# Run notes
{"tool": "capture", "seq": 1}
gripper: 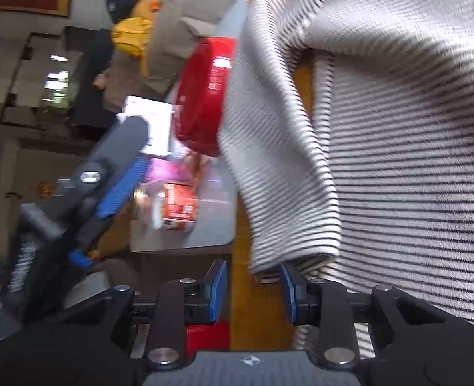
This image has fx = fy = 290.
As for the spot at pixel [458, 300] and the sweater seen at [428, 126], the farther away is the sweater seen at [428, 126].
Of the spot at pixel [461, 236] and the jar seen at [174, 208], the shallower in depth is the spot at pixel [461, 236].
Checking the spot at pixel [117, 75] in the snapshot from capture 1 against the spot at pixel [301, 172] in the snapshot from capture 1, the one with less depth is the spot at pixel [301, 172] in the snapshot from capture 1.
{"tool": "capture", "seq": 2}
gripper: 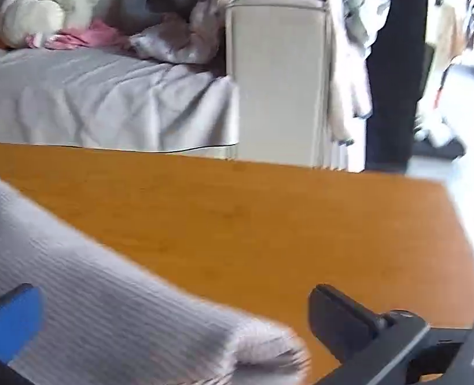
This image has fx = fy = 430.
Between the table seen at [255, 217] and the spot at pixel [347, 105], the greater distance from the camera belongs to the spot at pixel [347, 105].
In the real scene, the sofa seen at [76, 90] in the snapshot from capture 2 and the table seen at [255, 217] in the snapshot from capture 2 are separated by 92.1 centimetres, point to point.
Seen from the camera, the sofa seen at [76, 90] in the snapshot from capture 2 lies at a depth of 110.7 centimetres.
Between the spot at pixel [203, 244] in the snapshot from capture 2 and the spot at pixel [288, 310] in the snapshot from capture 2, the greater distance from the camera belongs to the spot at pixel [203, 244] in the snapshot from capture 2.
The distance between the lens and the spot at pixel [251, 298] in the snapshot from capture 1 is 23.5 centimetres.
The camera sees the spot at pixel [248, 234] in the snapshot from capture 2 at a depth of 34.1 centimetres.
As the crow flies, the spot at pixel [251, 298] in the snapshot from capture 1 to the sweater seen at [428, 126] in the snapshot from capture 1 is 18.4 centimetres.
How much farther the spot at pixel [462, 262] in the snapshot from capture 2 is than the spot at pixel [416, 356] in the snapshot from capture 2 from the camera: 23.3 centimetres.
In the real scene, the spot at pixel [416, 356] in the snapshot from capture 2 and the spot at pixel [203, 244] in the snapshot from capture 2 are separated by 25.7 centimetres, point to point.
